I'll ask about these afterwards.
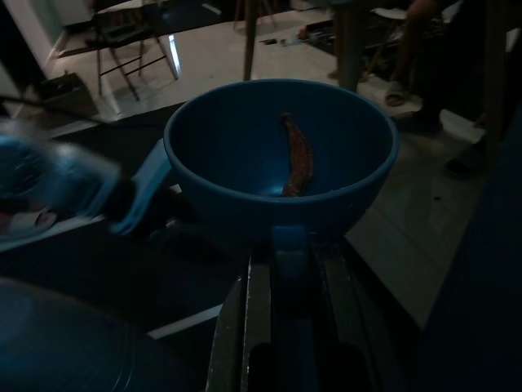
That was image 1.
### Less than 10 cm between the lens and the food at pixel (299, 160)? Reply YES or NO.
NO.

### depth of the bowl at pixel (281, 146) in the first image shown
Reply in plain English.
It's about 19 cm away.

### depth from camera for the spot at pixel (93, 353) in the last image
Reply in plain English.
Close to 25 cm.

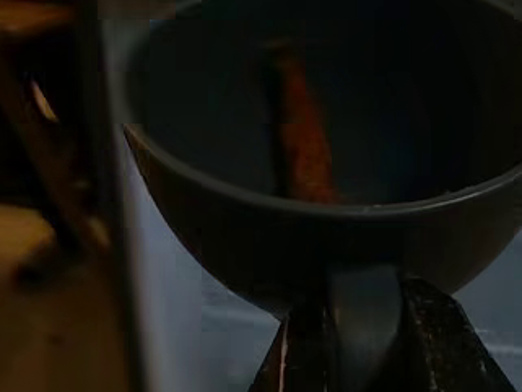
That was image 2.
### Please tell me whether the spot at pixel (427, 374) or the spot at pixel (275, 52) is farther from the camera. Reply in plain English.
The spot at pixel (275, 52) is deeper.

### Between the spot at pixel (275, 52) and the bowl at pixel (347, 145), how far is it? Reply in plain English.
They're about 3 cm apart.

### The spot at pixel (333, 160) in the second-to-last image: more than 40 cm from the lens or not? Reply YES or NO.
NO.

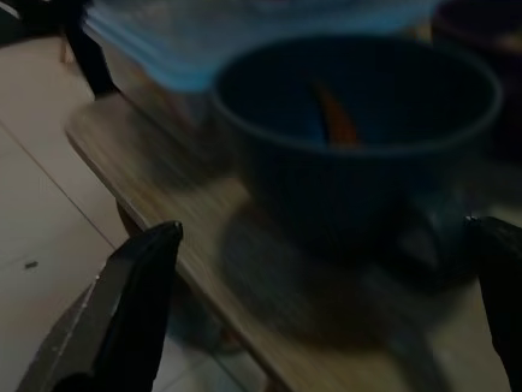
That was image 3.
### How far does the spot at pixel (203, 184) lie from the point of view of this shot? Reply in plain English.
It's roughly 24 cm from the lens.

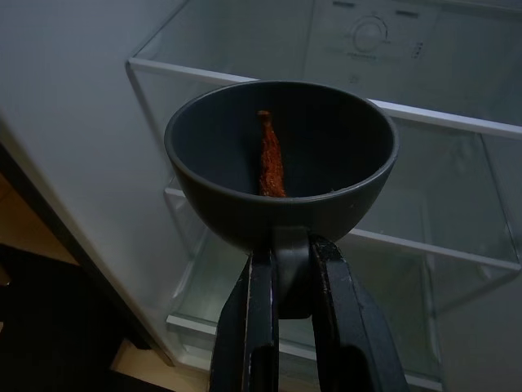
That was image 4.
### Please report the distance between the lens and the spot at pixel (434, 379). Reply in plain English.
The depth is 52 cm.

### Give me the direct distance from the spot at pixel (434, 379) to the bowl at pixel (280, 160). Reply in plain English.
They're about 53 cm apart.

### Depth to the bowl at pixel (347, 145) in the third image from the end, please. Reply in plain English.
It's roughly 18 cm from the lens.

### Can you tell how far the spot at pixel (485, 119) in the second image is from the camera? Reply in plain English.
Somewhere near 15 cm.

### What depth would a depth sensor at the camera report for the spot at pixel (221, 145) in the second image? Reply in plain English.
The camera is 17 cm from the spot at pixel (221, 145) in the second image.

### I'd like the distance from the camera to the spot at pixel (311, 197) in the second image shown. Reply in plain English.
Approximately 15 cm.

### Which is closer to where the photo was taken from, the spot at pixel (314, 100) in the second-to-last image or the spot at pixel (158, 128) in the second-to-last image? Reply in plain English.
The nearer one is the spot at pixel (314, 100) in the second-to-last image.

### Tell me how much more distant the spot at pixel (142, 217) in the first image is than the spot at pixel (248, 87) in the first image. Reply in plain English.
I'd say 19 cm.

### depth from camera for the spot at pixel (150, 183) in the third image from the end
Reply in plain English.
Roughly 12 cm.

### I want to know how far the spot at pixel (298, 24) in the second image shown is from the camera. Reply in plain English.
It's about 17 cm away.

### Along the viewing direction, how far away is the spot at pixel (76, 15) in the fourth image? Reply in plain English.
Depth: 24 cm.

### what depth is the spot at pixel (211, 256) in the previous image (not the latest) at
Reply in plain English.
I'd estimate 20 cm.

